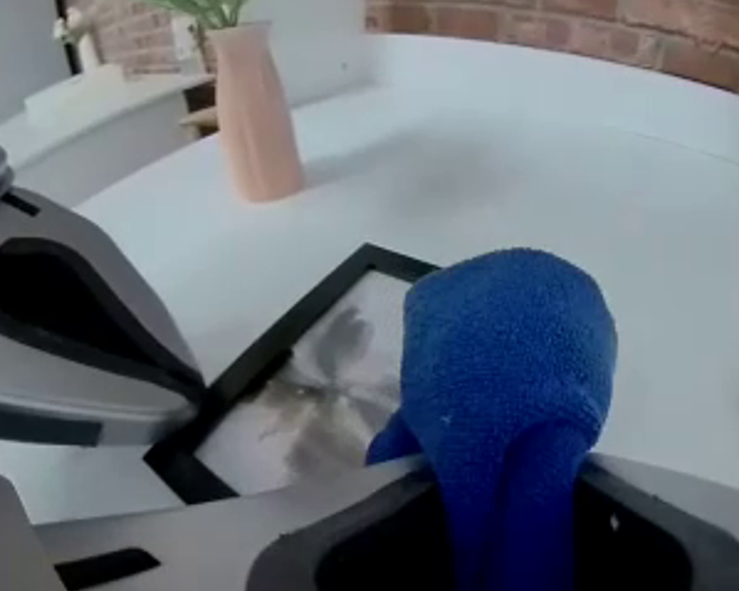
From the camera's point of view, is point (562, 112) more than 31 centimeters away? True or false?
True
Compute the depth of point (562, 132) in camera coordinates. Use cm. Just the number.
36.1
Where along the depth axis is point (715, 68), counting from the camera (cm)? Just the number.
28.5
